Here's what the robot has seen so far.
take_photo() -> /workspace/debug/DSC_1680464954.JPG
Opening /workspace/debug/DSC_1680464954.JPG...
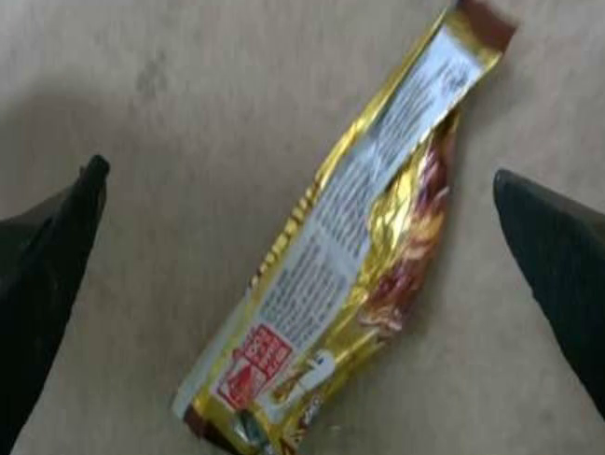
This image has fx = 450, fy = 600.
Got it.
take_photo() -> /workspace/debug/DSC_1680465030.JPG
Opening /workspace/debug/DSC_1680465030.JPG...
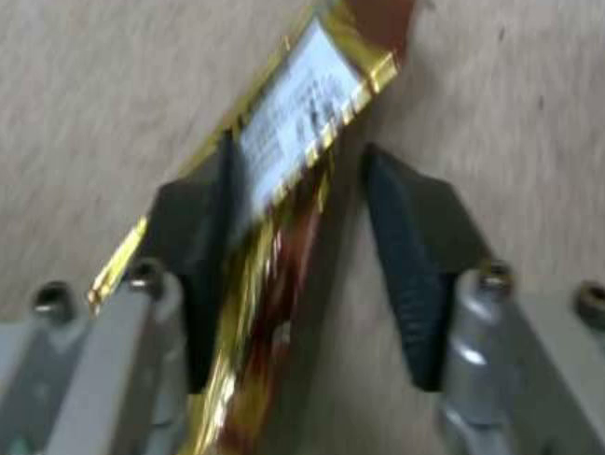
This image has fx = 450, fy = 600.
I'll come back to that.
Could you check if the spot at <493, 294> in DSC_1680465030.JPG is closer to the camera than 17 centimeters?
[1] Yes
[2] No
[1]
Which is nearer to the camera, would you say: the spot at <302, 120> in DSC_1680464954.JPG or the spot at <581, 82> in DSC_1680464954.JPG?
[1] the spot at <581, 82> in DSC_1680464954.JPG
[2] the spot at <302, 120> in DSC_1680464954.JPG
[1]
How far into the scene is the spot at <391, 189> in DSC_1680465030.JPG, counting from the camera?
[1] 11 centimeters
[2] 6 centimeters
[1]
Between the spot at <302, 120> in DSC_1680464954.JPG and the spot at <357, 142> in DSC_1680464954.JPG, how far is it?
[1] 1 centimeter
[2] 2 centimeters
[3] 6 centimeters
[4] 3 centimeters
[4]
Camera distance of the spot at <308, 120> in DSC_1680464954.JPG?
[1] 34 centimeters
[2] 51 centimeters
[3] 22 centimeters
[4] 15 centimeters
[3]
